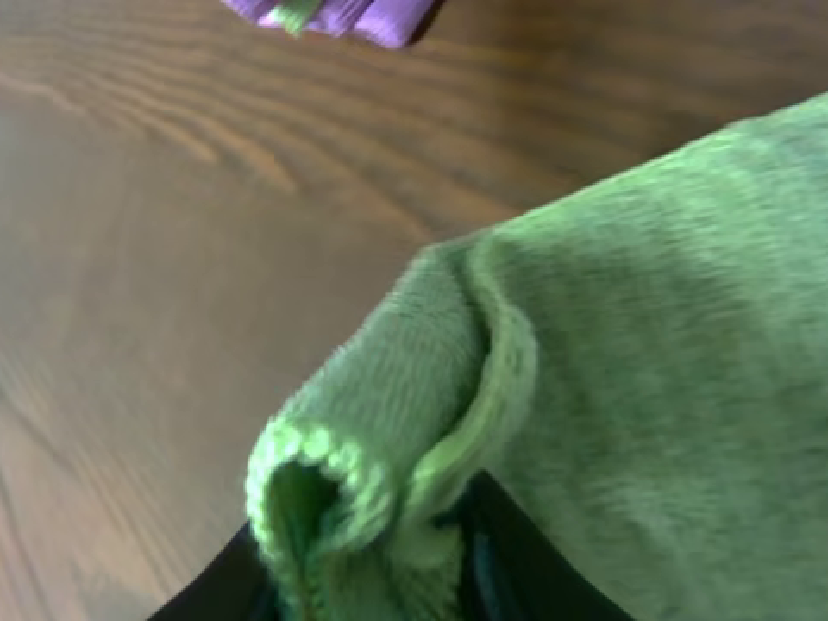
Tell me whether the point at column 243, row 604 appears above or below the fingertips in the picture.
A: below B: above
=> A
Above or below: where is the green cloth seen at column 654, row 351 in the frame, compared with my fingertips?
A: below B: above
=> B
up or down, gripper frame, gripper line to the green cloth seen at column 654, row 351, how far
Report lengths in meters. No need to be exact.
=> up: 0.01 metres
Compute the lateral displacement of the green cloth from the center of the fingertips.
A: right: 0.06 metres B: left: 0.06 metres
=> A
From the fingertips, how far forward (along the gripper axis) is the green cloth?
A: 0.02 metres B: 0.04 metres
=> B
